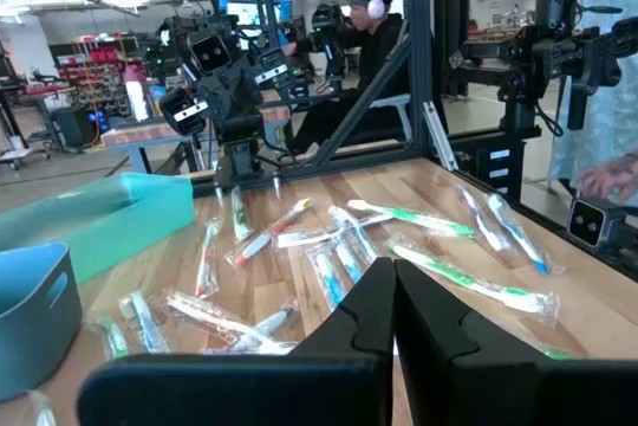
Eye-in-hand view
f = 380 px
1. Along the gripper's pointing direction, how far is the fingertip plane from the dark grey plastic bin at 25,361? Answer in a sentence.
The dark grey plastic bin at 25,361 lies ahead of the gripper tips, along the gripper axis, by 15.2 cm.
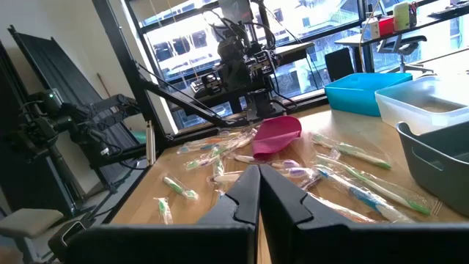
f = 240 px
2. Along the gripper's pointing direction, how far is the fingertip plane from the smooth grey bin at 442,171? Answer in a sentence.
The smooth grey bin at 442,171 lies ahead of the gripper tips, along the gripper axis, by 13.1 cm.
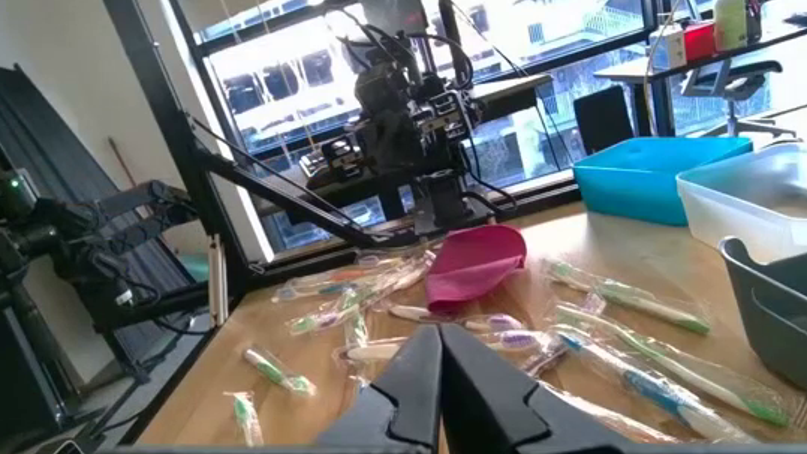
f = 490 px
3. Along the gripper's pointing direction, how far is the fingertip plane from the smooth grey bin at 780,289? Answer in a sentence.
The smooth grey bin at 780,289 lies ahead of the gripper tips, along the gripper axis, by 15.0 cm.
